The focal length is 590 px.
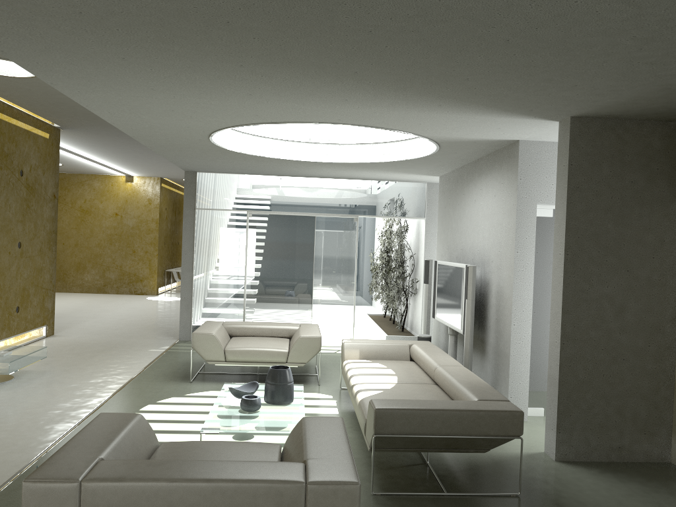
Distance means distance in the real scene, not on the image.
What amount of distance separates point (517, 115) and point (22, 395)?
537 cm

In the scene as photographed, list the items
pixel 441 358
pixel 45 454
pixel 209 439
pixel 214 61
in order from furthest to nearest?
pixel 441 358
pixel 209 439
pixel 45 454
pixel 214 61

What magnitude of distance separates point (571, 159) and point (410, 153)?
269 centimetres

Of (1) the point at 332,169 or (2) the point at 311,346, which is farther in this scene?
(1) the point at 332,169

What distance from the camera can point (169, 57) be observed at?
136 inches

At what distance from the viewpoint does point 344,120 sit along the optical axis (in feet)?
16.5

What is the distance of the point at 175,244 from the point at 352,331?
35.1 ft

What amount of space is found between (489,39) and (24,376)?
6184 millimetres

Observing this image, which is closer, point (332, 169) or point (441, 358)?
point (441, 358)

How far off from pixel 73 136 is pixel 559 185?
8421 mm

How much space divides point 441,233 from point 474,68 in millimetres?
5125

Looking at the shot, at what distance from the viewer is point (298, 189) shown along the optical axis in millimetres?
9423

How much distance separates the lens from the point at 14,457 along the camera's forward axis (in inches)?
168

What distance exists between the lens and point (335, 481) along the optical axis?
2629 mm

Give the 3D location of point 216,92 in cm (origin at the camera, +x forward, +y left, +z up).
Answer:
(424, 88, 117)

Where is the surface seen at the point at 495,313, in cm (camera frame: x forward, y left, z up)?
(609, -164, -62)

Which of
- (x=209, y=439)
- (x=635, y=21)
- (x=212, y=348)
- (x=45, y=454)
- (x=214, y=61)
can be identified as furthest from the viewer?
(x=212, y=348)

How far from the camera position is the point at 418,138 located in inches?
271

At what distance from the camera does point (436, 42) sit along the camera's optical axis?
303 centimetres

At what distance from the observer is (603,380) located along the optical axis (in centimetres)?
461

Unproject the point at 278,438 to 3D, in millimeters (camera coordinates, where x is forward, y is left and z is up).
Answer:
(4875, 497, -1542)

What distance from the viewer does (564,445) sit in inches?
181

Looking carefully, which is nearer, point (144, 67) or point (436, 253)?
point (144, 67)
